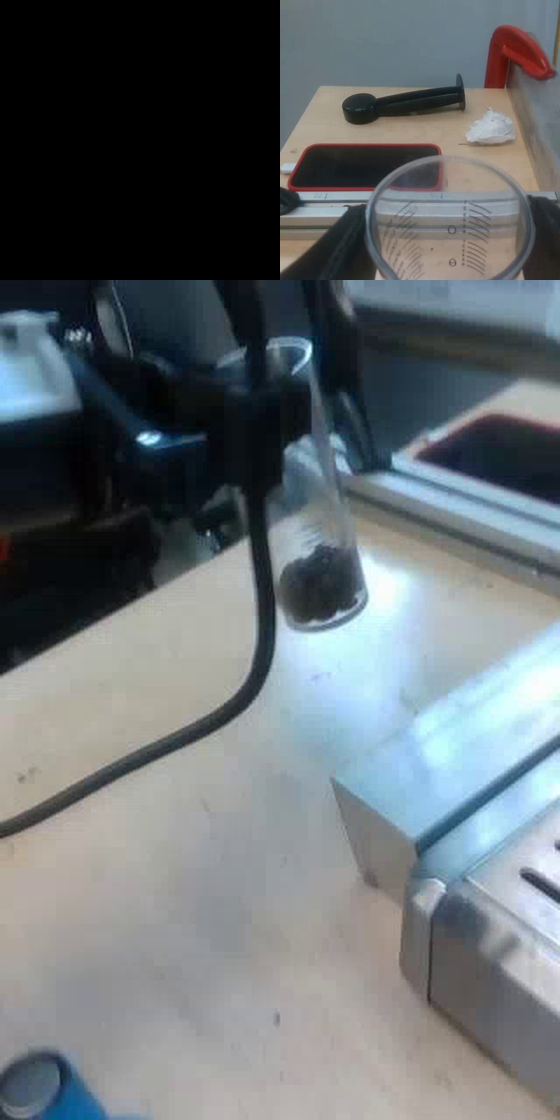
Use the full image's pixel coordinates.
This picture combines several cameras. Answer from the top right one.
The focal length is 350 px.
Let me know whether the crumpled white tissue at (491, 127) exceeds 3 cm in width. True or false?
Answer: True.
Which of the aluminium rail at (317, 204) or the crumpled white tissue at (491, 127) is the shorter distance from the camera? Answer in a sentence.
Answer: Of the aluminium rail at (317, 204) and the crumpled white tissue at (491, 127), the camera is closer to the aluminium rail.
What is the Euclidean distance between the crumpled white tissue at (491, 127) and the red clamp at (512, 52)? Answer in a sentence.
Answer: A string stretched from the crumpled white tissue at (491, 127) to the red clamp at (512, 52) would measure 13.0 cm.
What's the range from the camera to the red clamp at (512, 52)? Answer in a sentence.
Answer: From the lens, the red clamp at (512, 52) is about 46.2 cm away.
